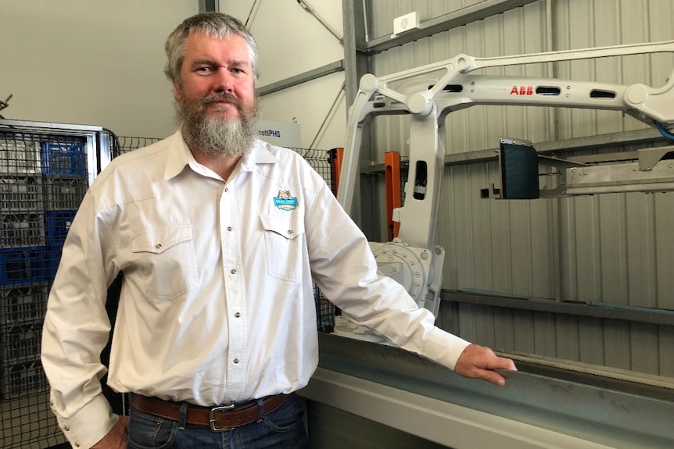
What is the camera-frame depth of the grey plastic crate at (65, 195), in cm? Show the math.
Edges: (43, 186), (88, 186)
True size parallel to the image plane ≈ 19.6 cm
Apparent size = 88 - 43 = 45 px
Focal length ≈ 480 px
Distance from the camera = focal length × true size / apparent size = 480 × 19.6 / 45 = 209.1 cm
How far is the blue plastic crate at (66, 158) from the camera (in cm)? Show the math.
Edges: (40, 158), (85, 158)
True size parallel to the image plane ≈ 18.9 cm
Apparent size = 85 - 40 = 45 px
Distance from the camera = focal length × true size / apparent size = 480 × 18.9 / 45 = 201.6 cm
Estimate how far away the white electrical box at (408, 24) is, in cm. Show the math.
Edges: (393, 27), (419, 19)
True size parallel to the image plane ≈ 20.2 cm
Apparent size = √((419 - 393)² + (27 - 19)²) = 27 px
Distance from the camera = focal length × true size / apparent size = 480 × 20.2 / 27 = 359.1 cm
